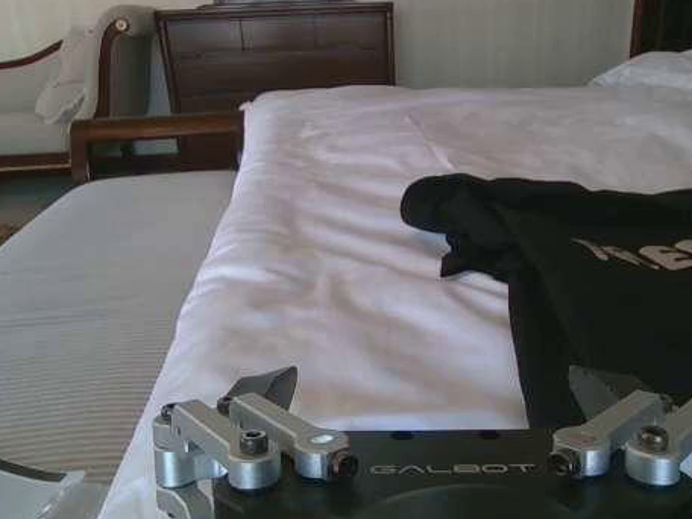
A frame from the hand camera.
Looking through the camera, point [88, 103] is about 9.2 feet away.
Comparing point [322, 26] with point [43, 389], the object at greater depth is point [322, 26].
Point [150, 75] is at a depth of 11.0 feet.
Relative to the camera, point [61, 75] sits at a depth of 10.0 feet.
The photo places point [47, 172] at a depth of 9.7 feet.
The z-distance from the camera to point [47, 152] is 9.5 feet.
